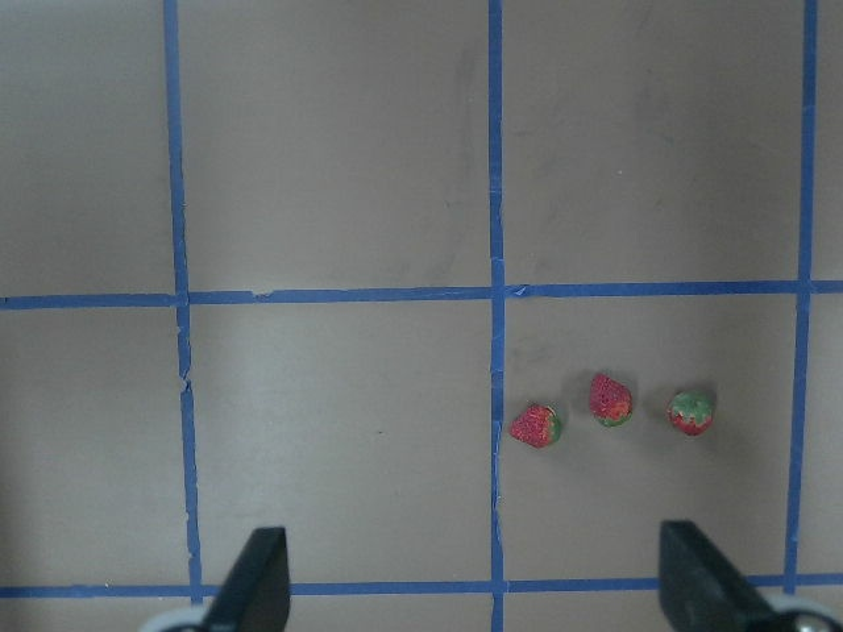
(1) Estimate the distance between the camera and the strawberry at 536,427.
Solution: Roughly 45.4 centimeters
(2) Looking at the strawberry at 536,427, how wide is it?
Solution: Roughly 3.3 centimeters
